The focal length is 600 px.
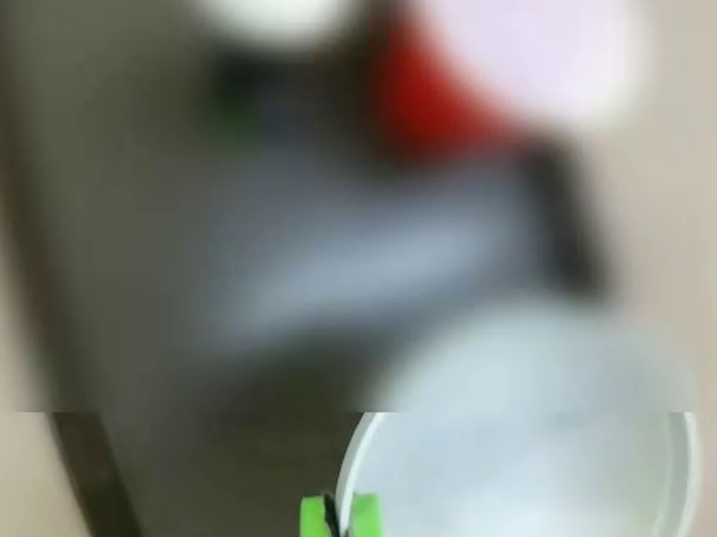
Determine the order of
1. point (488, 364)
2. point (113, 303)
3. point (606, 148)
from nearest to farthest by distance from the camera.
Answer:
1. point (488, 364)
2. point (113, 303)
3. point (606, 148)

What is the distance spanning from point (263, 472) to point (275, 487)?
1.0 cm

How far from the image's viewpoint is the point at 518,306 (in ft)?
1.084

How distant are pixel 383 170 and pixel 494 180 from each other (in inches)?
2.58

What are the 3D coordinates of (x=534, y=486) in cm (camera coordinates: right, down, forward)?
(5.2, 6.1, 16.1)

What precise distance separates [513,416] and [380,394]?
0.151 metres

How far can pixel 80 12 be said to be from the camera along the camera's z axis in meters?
0.272

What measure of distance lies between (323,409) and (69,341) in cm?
13.1

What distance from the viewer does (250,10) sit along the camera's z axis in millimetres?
301

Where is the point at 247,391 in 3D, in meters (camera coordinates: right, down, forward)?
(-0.054, 0.060, 0.287)

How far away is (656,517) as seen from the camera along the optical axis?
165mm

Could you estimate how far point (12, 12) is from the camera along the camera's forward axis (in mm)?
261

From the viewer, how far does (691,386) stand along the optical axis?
0.369 m

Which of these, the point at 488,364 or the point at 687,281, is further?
the point at 687,281

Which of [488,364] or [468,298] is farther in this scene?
[468,298]

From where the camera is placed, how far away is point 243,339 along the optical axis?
0.287m

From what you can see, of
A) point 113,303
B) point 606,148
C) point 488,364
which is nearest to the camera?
point 488,364

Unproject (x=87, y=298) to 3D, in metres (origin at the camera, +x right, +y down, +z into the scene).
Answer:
(-0.128, 0.013, 0.265)

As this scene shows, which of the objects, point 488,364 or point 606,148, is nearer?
point 488,364

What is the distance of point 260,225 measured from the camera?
29.2 cm

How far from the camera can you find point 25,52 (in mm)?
262

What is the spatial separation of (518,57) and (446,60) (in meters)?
0.030

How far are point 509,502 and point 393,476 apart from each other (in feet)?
0.120
